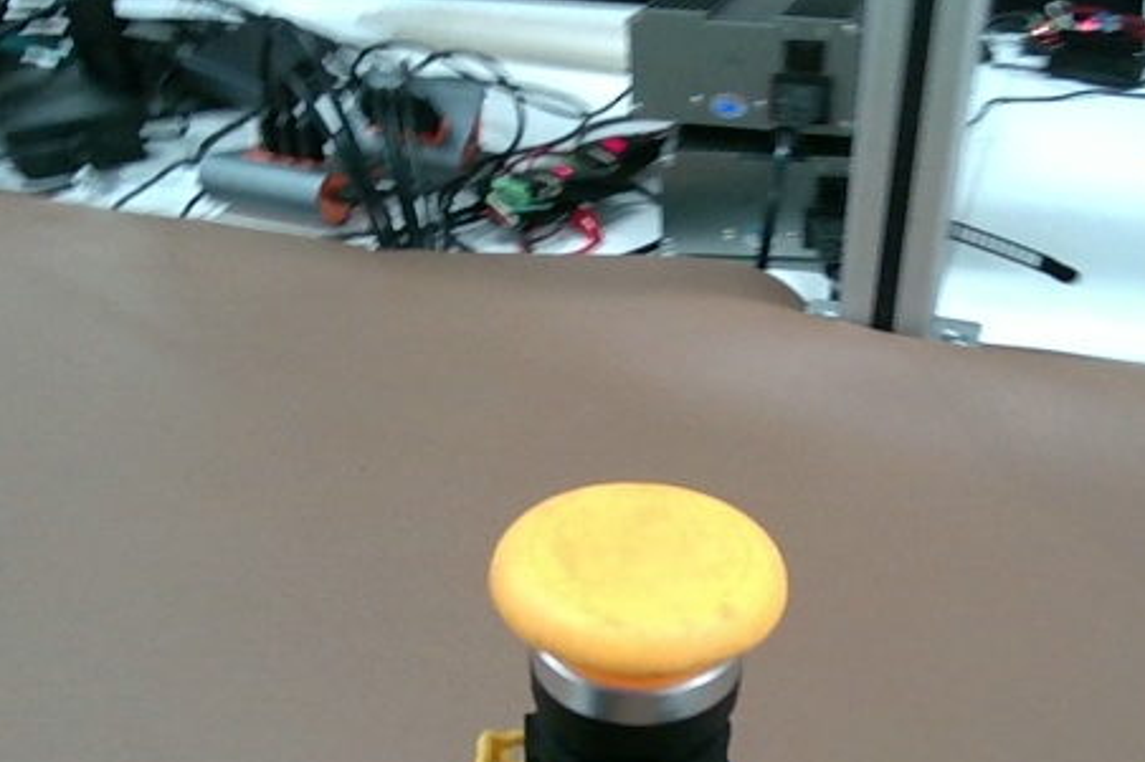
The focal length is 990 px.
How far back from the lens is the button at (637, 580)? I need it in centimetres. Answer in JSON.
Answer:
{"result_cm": 11.9}
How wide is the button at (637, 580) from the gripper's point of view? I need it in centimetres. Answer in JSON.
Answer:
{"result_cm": 3.7}
